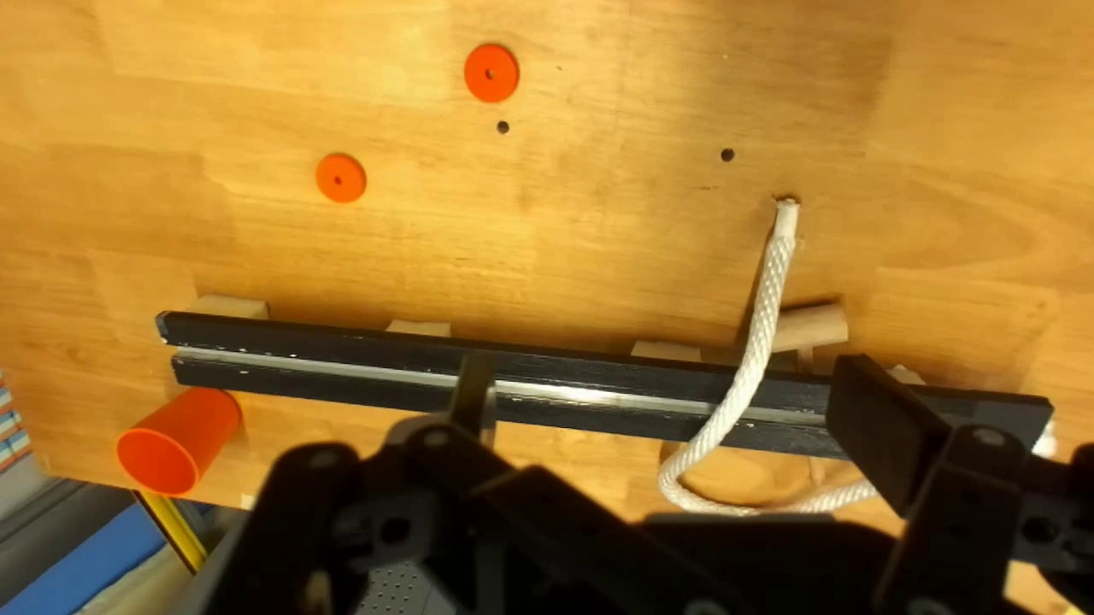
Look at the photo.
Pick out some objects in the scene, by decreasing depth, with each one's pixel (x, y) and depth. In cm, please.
- orange plastic cup: [167, 452]; 58.0 cm
- wooden block: [213, 304]; 55.7 cm
- wooden block: [435, 329]; 53.4 cm
- wooden block: [643, 348]; 50.7 cm
- orange disc: [339, 177]; 48.8 cm
- black metal rail: [666, 400]; 47.3 cm
- white braided rope: [779, 249]; 44.5 cm
- orange disc: [491, 72]; 43.7 cm

